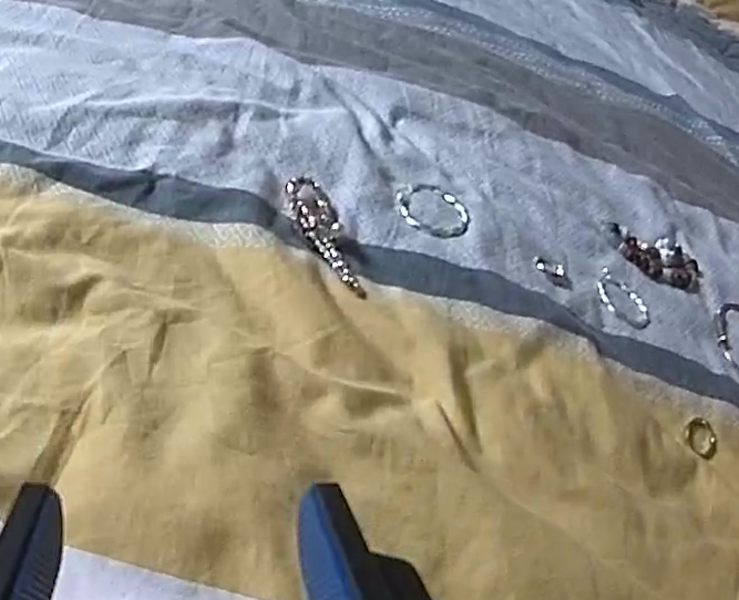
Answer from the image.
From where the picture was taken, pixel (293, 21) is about 52.0 centimetres away.
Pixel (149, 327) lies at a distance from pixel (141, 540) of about 9.0 centimetres.
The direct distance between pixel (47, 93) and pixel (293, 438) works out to 26.2 centimetres.
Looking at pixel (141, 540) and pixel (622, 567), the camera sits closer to pixel (141, 540).
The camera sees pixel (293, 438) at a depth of 24.7 centimetres.
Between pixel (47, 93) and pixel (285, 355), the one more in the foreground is pixel (285, 355).
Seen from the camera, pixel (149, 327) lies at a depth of 26.1 centimetres.
